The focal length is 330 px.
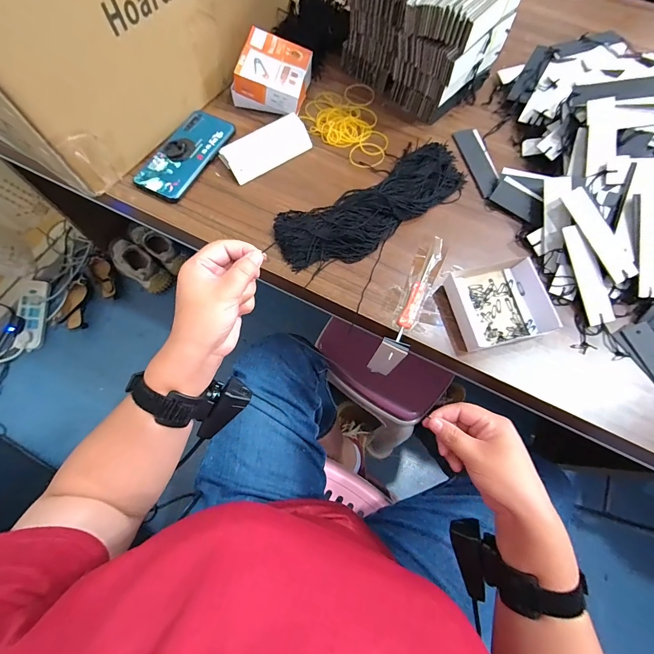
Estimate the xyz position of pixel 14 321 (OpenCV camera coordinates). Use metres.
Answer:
(-1.033, -0.018, 1.081)

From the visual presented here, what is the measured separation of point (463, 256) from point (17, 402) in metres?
1.412

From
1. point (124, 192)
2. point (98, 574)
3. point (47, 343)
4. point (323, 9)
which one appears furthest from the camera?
point (47, 343)

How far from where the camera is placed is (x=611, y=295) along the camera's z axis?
16.55 inches

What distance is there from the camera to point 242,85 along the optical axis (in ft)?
1.593

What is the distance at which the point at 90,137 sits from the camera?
398 millimetres

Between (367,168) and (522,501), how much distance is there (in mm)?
451

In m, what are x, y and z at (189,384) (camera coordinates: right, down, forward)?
(-0.128, 0.053, 0.305)

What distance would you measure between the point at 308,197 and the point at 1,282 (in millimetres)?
1224

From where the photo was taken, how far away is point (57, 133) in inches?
14.54

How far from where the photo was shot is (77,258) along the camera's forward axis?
1.242 meters

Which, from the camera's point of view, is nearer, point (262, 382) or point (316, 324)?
point (262, 382)

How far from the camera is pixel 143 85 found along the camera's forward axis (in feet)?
1.385

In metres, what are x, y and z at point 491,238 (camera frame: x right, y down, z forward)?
(0.226, -0.122, 0.449)

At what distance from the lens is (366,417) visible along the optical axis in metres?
0.898

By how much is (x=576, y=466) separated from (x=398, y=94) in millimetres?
1158

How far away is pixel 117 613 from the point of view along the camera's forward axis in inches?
6.76

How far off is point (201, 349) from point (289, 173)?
31.3cm

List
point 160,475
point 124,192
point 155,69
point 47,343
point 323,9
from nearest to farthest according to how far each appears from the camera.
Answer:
1. point 160,475
2. point 155,69
3. point 124,192
4. point 323,9
5. point 47,343

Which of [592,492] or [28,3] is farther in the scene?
[592,492]

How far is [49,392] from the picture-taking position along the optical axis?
1114mm

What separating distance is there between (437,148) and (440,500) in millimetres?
540
